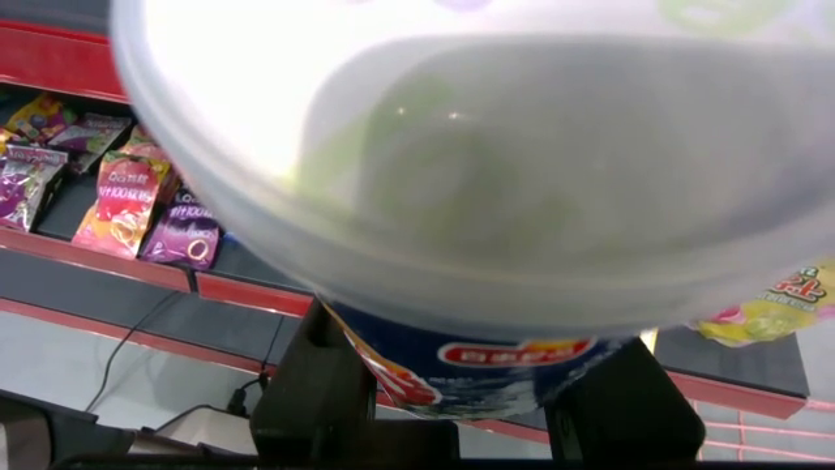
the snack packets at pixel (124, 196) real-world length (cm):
16.0
